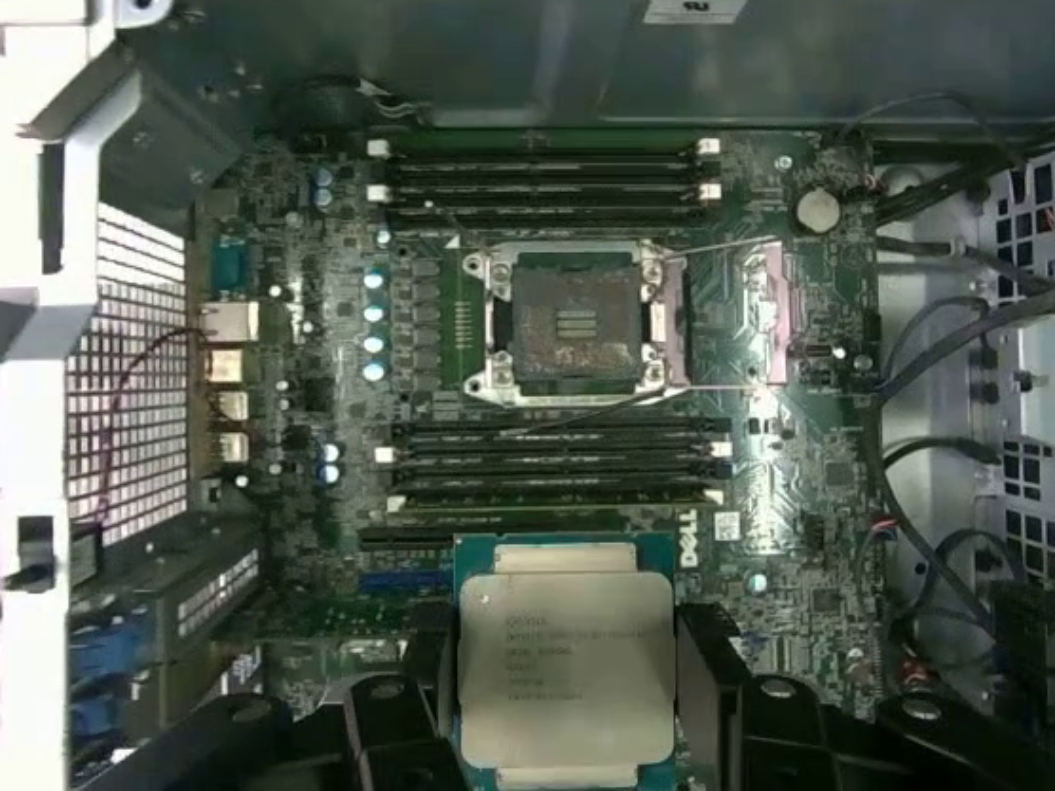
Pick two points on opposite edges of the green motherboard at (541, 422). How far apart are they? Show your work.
True size ≈ 29.3 cm
Edges: (213, 422), (856, 422)
Size in the image = 856 − 213 = 643 px
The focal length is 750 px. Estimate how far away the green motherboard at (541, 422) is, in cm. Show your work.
Distance = focal length × true size / size in the image = 750 × 29.3 / 643 = 34.2 cm
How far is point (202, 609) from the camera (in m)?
0.26
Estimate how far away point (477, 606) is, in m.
0.14
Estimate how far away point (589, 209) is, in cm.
34.9
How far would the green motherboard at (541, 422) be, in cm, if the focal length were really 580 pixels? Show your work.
Distance = focal length × true size / size in the image = 580 × 29.3 / 643 = 26.4 cm
